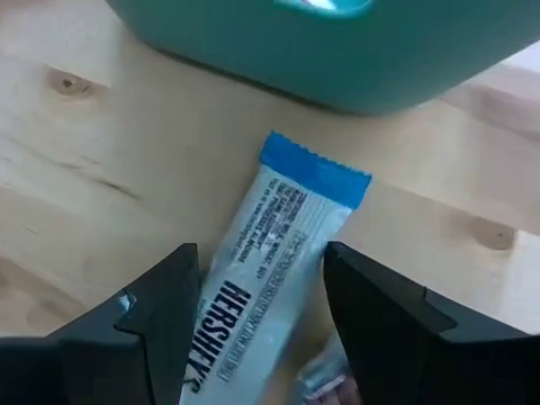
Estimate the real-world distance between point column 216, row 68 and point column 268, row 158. About 3.8 centimeters apart.
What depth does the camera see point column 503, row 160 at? Estimated at 12.5 centimeters.
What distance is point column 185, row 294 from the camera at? Point column 185, row 294 sits about 8.1 centimeters away.
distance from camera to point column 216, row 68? Around 12.3 centimeters.
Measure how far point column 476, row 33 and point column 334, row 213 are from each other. 5.6 centimeters or so.
